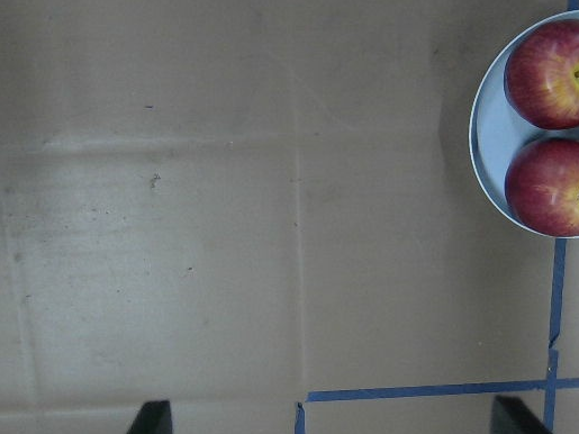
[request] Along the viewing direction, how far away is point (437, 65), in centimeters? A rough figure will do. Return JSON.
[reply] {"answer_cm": 43}
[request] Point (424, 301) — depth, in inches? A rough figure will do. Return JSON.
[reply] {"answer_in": 18}
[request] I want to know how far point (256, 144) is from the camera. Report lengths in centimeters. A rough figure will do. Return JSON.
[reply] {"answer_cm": 44}
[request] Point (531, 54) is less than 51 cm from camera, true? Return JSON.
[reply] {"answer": true}
